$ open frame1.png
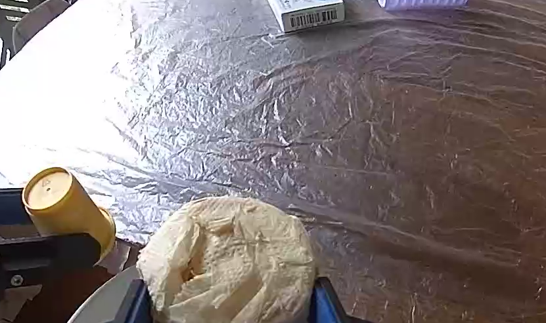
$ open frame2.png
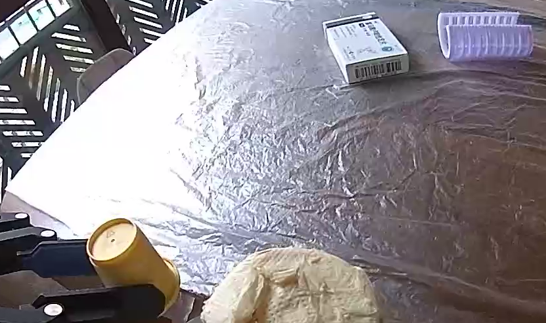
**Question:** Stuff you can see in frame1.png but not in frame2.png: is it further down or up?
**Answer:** down

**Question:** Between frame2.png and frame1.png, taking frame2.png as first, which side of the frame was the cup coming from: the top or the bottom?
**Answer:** the bottom

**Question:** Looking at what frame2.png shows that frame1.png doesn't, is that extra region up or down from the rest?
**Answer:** up

